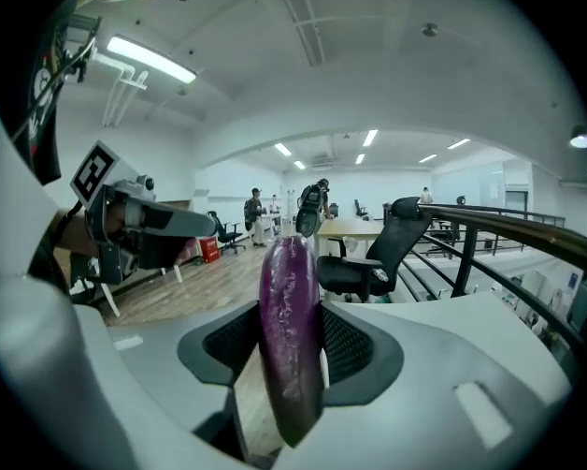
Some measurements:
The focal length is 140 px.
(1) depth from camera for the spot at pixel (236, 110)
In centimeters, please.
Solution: 208
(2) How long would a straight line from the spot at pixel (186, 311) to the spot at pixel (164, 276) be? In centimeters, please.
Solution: 150
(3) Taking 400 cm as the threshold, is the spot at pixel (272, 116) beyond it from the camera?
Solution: No.
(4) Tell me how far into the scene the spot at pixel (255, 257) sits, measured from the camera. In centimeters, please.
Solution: 315
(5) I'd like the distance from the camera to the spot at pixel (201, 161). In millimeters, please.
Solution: 2643
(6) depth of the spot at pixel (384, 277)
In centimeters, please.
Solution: 91
